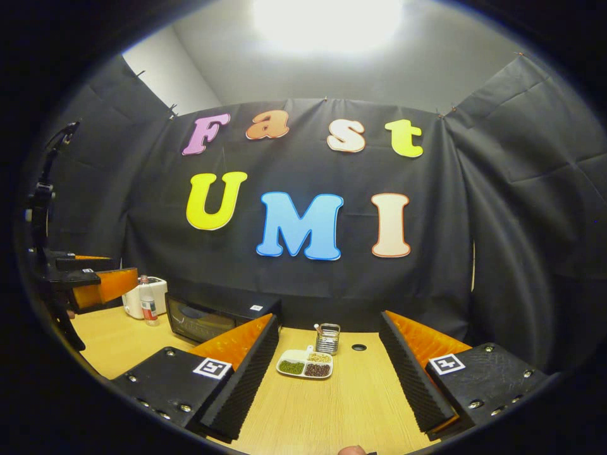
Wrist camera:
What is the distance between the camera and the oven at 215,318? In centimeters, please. Depth: 46 cm.
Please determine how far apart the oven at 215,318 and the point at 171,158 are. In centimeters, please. That's roughly 104 cm.
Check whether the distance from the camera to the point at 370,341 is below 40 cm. nope
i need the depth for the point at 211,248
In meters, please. Somewhere near 0.79 m.
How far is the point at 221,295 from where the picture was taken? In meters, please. I'd estimate 0.60 m.
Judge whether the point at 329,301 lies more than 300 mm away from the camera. yep
